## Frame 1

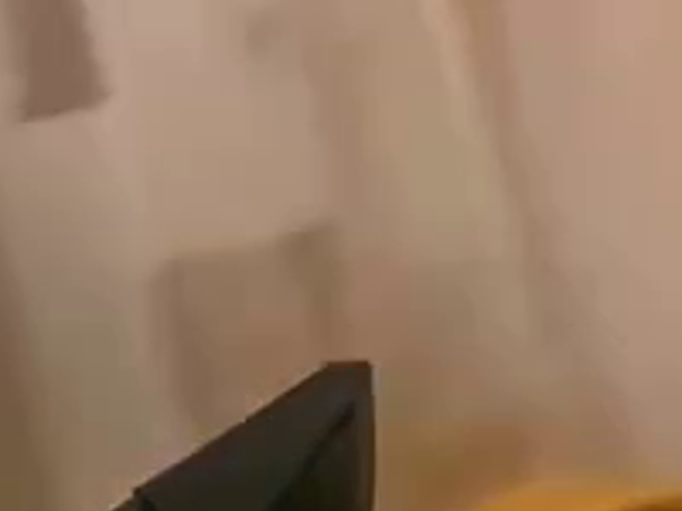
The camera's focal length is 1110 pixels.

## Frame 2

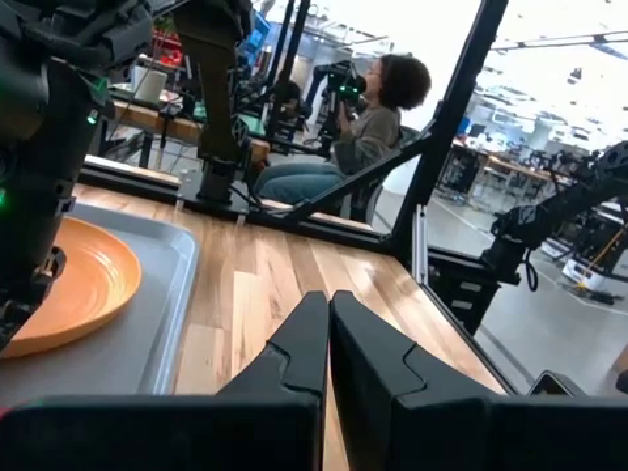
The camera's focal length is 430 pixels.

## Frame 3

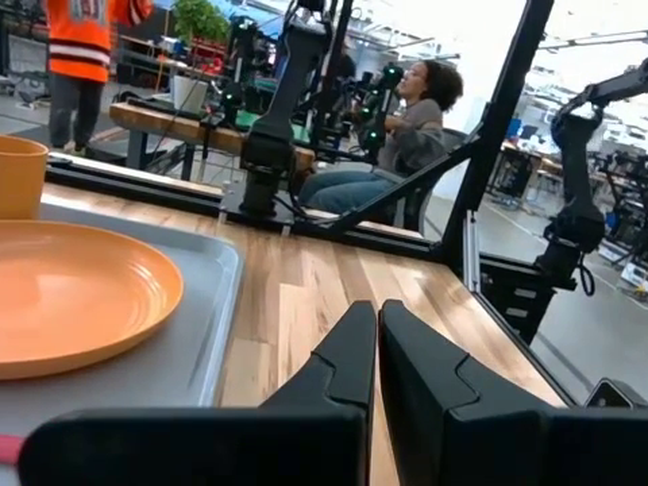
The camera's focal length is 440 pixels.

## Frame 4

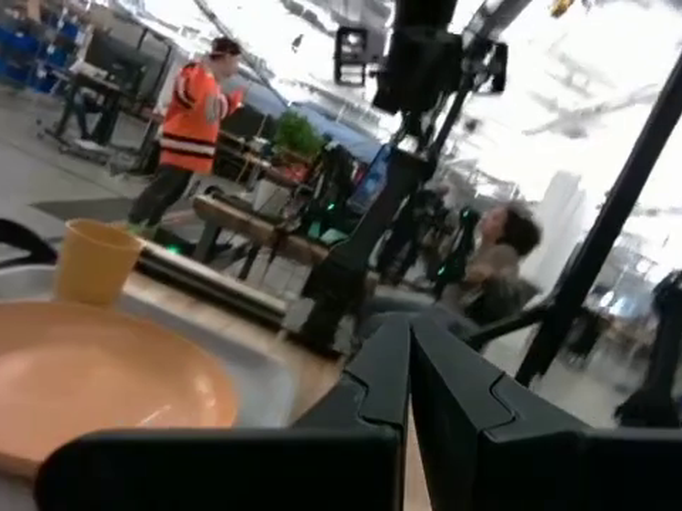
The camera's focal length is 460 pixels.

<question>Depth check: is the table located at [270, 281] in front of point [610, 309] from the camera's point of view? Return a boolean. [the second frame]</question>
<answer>True</answer>
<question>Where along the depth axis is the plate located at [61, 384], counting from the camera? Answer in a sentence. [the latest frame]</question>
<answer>The photo places the plate located at [61, 384] at a depth of 42.5 cm.</answer>
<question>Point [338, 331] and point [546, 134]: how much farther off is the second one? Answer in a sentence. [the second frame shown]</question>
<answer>The depth offset of point [546, 134] relative to point [338, 331] is 495.1 cm.</answer>
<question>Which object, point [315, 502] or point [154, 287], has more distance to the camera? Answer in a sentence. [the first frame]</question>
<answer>When point [315, 502] and point [154, 287] are compared by camera distance, the farther is point [154, 287].</answer>
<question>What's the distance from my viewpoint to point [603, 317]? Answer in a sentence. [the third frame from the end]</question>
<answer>As far as I can tell, point [603, 317] is 403.4 cm from the camera.</answer>
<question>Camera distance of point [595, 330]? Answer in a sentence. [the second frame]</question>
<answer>Seen from the camera, point [595, 330] lies at a depth of 366.8 cm.</answer>
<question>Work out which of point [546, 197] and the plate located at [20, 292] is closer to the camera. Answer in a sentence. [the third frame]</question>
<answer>Between the plate located at [20, 292] and point [546, 197], the nearer to the camera turns out to be the plate located at [20, 292].</answer>
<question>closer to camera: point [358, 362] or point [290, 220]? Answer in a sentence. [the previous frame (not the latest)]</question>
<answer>Comparing how far point [358, 362] and point [290, 220] are from the camera, the nearer is point [358, 362].</answer>
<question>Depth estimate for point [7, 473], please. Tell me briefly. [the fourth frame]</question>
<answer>In camera coordinates, point [7, 473] has a depth of 32.1 cm.</answer>
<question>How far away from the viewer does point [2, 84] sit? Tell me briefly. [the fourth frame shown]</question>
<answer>Point [2, 84] has a depth from the camera of 552.7 cm.</answer>
